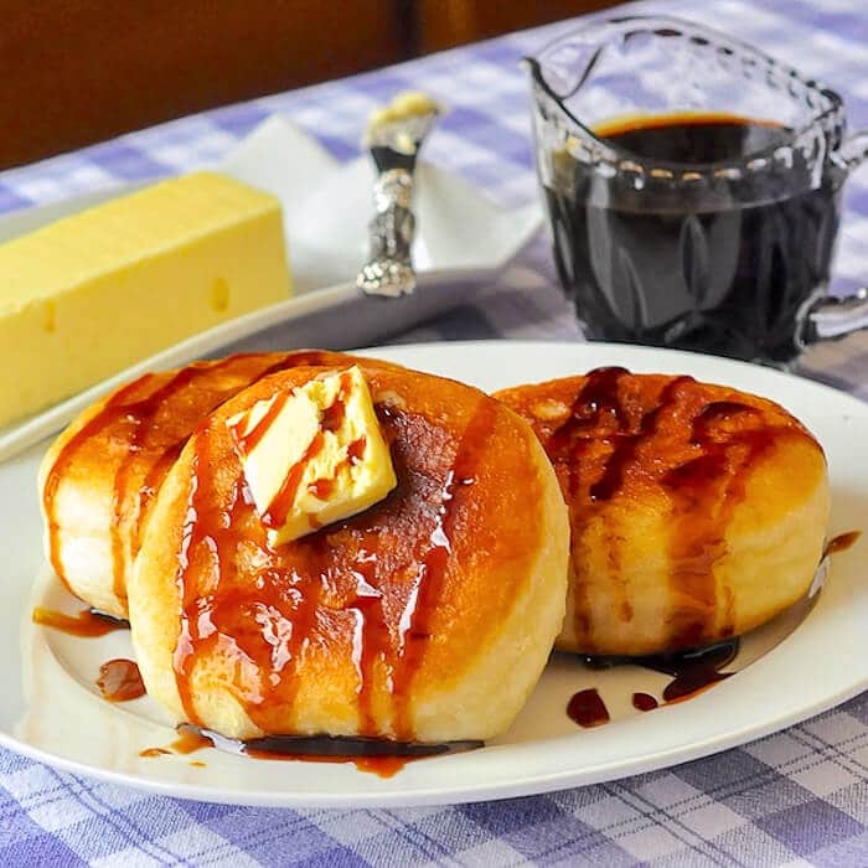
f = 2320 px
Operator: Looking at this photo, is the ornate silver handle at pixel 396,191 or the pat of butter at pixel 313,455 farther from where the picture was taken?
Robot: the ornate silver handle
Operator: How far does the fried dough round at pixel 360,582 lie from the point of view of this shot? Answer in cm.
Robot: 45.0 centimetres
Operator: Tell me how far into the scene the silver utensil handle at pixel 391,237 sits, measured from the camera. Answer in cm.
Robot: 66.1 centimetres
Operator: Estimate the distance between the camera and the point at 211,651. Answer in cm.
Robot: 45.0 centimetres
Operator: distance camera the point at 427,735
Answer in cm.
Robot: 44.6 centimetres
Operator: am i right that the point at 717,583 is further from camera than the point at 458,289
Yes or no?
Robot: no
